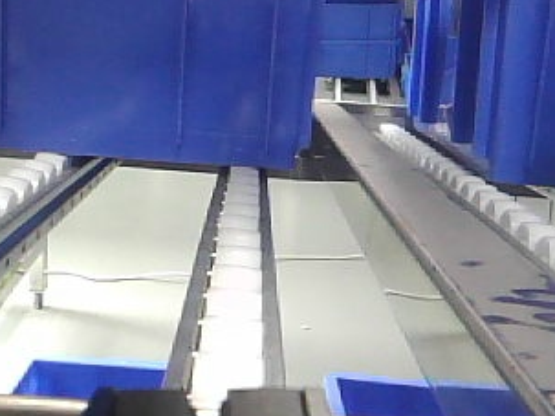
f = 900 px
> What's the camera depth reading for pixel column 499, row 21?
67.6 centimeters
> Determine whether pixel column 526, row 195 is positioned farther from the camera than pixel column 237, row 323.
yes
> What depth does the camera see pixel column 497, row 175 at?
68.9 centimeters
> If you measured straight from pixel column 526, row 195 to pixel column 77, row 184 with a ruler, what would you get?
33.4 centimeters
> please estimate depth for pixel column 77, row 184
67.0 centimeters
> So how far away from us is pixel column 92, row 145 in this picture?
68.8 centimeters
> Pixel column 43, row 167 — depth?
68.0 centimeters
